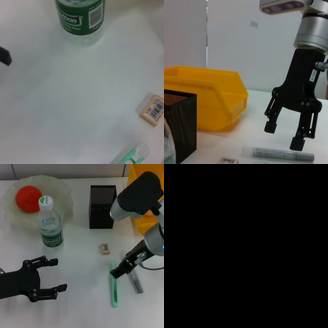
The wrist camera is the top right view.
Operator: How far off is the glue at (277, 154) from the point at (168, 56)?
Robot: approx. 45.9 cm
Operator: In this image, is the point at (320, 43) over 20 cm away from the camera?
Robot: yes
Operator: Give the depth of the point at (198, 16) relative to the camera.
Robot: approx. 79.2 cm
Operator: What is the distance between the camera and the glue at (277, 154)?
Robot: approx. 36.7 cm
